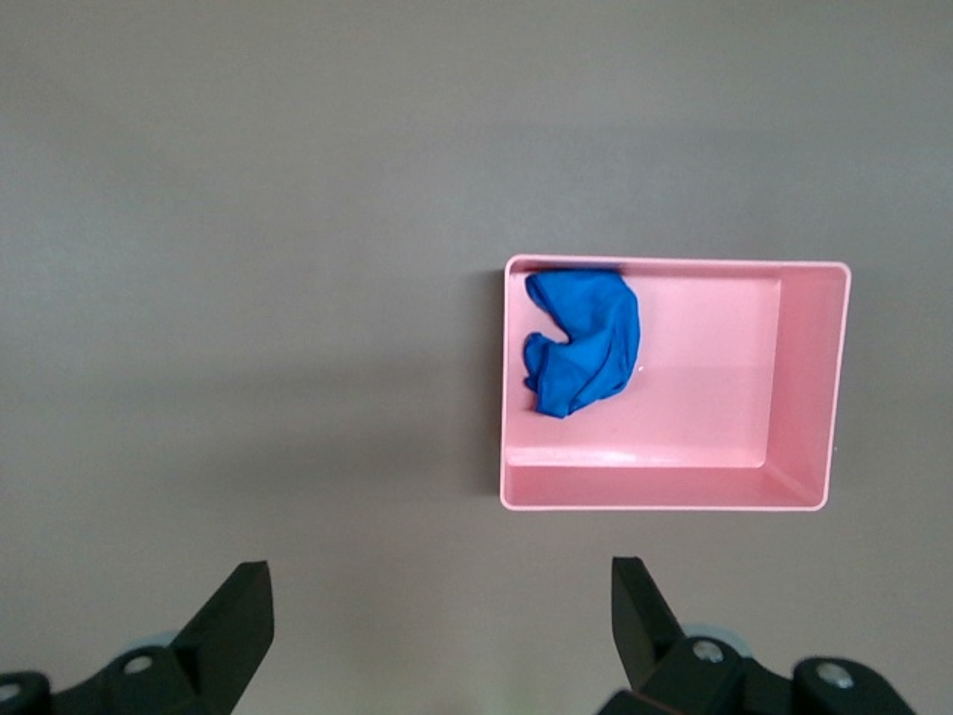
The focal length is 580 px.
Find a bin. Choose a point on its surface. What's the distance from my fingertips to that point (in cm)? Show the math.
Where the fingertips would meet: at (442, 569), depth ≈ 16.4 cm
Bin: at (812, 388), depth ≈ 58.0 cm
Ahead = object depth - fingertip depth = 58.0 - 16.4 = 41.6 cm
Right of the fingertips ≈ 34.7 cm
Down from the fingertips ≈ -3.1 cm
Total distance = √(ahead² + right² + down²) = √(41.6² + 34.7² + (-3.1)²) = 54.3 cm
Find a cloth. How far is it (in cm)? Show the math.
Location: (584, 340)
Opposite edges: (526, 343), (639, 343)
Apparent size = 639 - 526 = 113 px
Actual size ≈ 11.9 cm
Depth = focal length · actual size / apparent size = 580 · 11.9 / 113 = 61.1 cm
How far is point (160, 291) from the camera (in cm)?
61.8
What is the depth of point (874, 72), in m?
0.597
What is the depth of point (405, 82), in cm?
59.0
